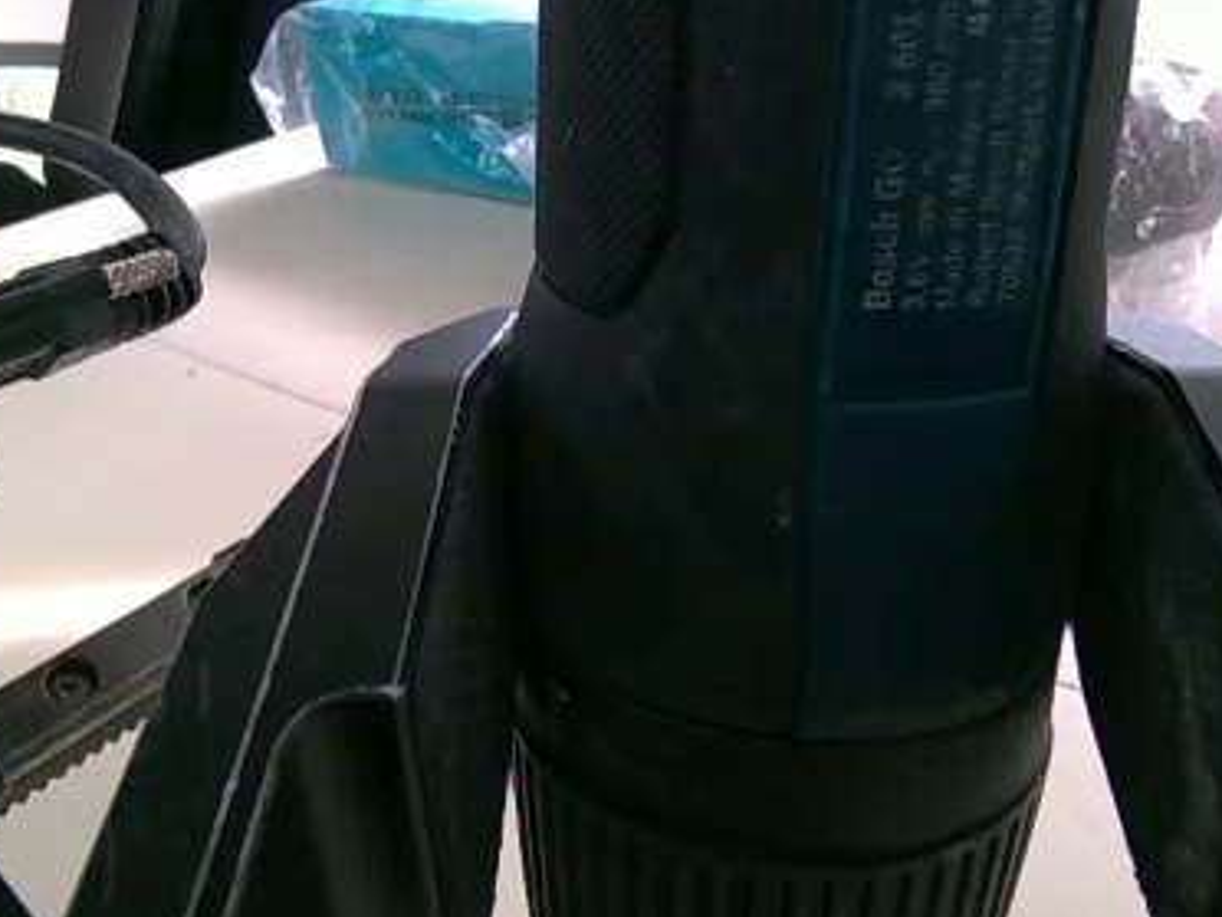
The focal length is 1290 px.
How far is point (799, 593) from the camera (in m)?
0.072
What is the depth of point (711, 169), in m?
0.066
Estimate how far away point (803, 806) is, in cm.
7.6
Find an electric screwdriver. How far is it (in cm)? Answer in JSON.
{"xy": [836, 14], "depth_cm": 6.2}
